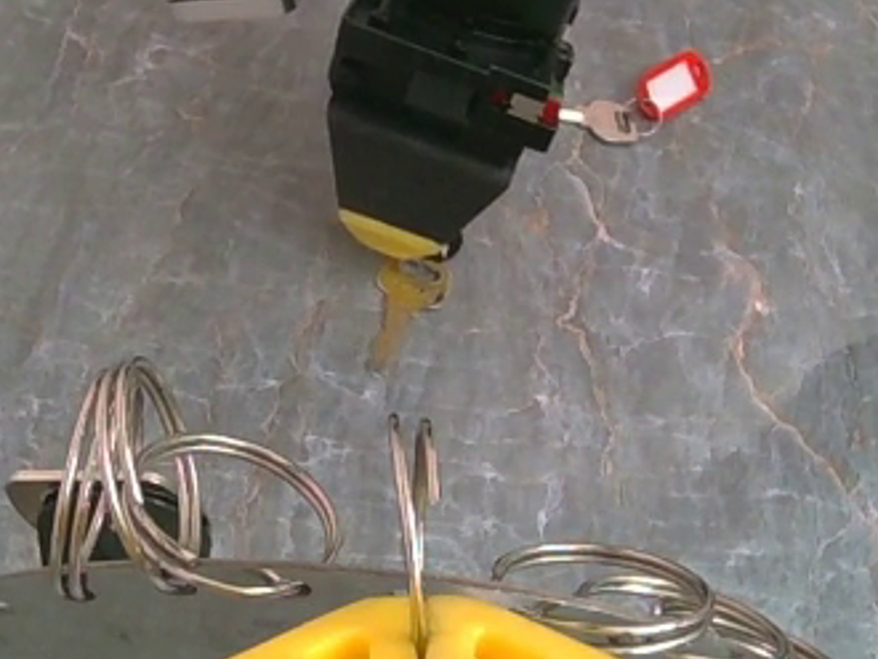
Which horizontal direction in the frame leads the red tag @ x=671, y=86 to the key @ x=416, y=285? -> left
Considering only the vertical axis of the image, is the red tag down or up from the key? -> up
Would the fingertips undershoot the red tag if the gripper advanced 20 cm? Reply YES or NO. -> YES
